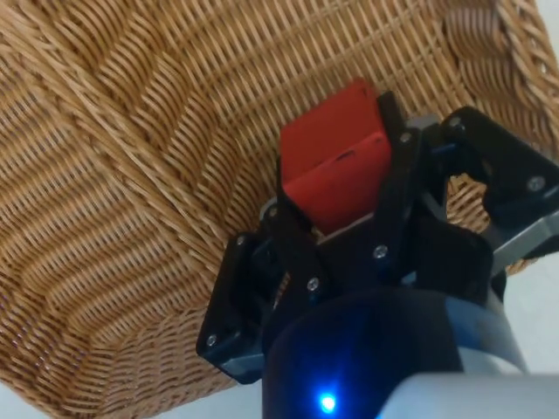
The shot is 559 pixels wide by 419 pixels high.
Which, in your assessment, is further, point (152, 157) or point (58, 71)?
point (152, 157)

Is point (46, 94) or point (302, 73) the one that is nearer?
point (46, 94)

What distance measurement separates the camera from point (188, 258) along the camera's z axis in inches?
12.17

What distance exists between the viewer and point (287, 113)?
0.31 meters

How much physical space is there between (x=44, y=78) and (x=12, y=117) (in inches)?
3.56

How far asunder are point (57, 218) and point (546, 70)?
12.14 inches

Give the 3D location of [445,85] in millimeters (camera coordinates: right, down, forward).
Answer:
(91, -74, 297)

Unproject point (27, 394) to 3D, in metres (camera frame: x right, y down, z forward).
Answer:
(-0.190, 0.131, 0.400)

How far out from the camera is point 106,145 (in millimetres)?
269

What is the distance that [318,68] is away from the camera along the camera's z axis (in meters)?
0.30

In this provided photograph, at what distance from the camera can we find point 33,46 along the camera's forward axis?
0.24 metres

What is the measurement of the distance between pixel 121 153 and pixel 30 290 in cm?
19.6

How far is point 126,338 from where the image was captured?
17.02 inches

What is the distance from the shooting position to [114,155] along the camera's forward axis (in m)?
0.27

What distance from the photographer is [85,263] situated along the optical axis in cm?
38.9

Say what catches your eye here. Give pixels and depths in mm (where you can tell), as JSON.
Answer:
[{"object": "woven basket floor", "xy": [132, 157], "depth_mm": 271}, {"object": "cube", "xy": [332, 167]}]

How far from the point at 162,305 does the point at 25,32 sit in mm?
228

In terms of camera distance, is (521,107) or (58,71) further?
(521,107)
